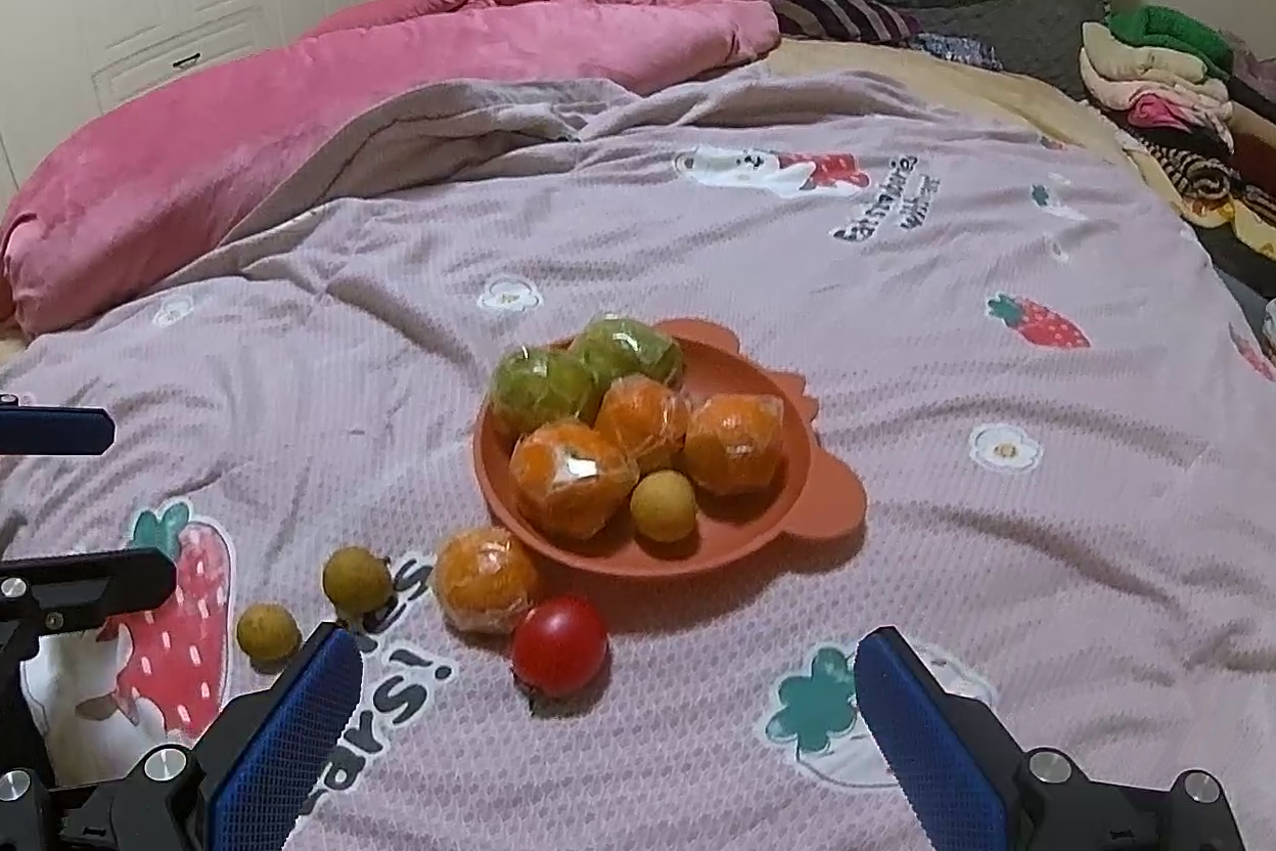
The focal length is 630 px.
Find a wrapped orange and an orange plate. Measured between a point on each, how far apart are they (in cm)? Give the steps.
Wrapped orange: at (487, 581), depth ≈ 20.2 cm
Orange plate: at (829, 504), depth ≈ 21.1 cm
Difference across the image ≈ 12.0 cm
Depth difference = 21.1 - 20.2 = 0.9 cm
Straight-line distance = sqrt(difference across the image^2 + depth difference^2) = sqrt(12.0^2 + 0.9^2) = 12.0 cm
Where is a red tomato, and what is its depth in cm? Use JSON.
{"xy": [560, 644], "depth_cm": 18.6}
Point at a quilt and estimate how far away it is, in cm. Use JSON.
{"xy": [1023, 607], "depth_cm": 19.1}
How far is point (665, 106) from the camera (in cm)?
54.7
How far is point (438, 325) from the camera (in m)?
0.315
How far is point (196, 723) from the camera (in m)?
0.186
